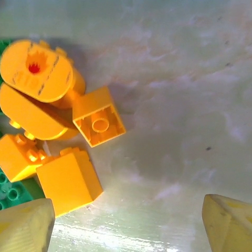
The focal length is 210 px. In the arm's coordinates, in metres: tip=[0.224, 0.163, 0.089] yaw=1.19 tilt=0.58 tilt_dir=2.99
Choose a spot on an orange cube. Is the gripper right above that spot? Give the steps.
Orange cube: pixel (68, 181)
Going straight down, the gripper lands at: (141, 182)
Offset right in the image ≈ -0.049 m
Offset up in the image ≈ 0.005 m
Image right, in the arm's axes = (cos(yaw), sin(yaw)) = (cos(1.19), sin(1.19)) = (0.372, 0.928)
Image up, in the arm's axes = (-sin(yaw), cos(yaw)) = (-0.928, 0.372)
Move = offset right · image right + offset up · image up = -0.049 · (0.372, 0.928) + 0.005 · (-0.928, 0.372) = (-0.023, -0.044) m
New position = tip + move = (0.224, 0.163) + (-0.023, -0.044) = (0.201, 0.119) m
Length of the move = √((-0.023)² + (-0.044)²) = 0.050 m
Lined up (within 0.02 m)? 0.050 ≥ 0.02, so no
